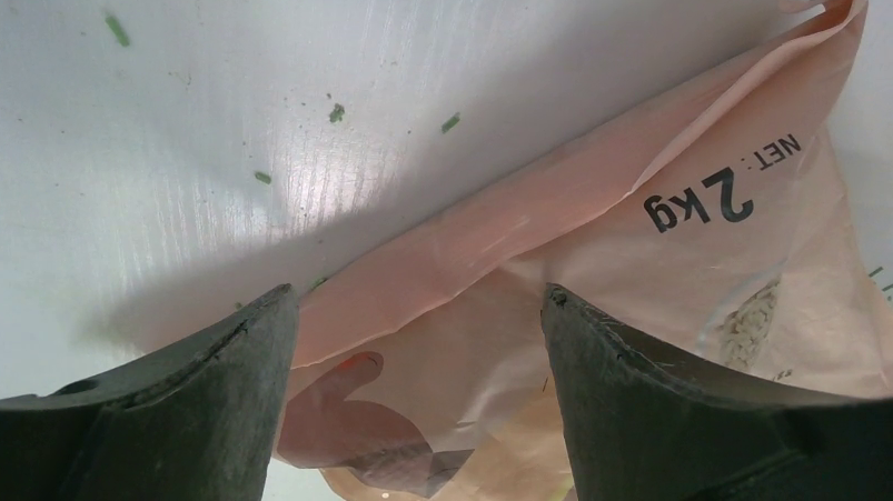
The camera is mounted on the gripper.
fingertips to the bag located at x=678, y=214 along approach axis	0.8 centimetres
